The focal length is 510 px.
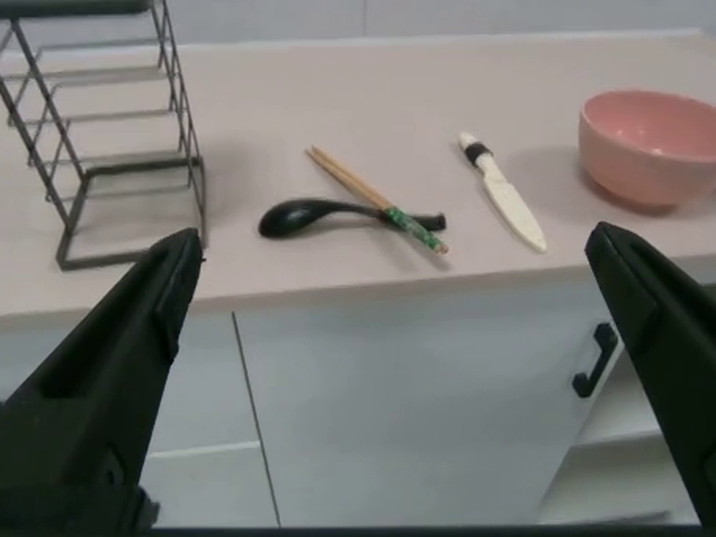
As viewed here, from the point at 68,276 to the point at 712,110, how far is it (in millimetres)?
610

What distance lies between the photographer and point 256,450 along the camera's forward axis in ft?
1.861

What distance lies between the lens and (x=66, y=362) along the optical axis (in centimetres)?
8.4

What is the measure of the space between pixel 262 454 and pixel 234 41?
0.643 meters

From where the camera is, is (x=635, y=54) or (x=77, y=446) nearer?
(x=77, y=446)

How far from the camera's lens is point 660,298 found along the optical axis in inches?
3.89

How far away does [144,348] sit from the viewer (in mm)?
96

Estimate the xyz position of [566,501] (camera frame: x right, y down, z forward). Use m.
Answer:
(0.370, 0.415, 0.898)

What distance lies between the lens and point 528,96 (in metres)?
0.696

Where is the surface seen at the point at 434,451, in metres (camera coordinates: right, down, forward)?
(0.094, 0.227, 0.629)

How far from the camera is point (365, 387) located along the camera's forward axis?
0.514 meters

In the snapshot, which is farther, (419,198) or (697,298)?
(419,198)

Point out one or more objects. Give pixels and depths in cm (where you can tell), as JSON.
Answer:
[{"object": "pink bowl", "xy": [665, 141]}, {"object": "black spoon", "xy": [289, 219], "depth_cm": 43.9}, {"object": "dark wire rack", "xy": [82, 118]}, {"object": "white knife", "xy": [502, 191], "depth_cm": 49.2}]

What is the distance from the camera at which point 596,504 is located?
89.5cm

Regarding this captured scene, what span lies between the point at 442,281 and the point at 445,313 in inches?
2.08

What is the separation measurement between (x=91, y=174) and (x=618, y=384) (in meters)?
0.755

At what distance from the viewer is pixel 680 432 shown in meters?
0.092

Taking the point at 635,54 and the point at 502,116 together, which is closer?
the point at 502,116
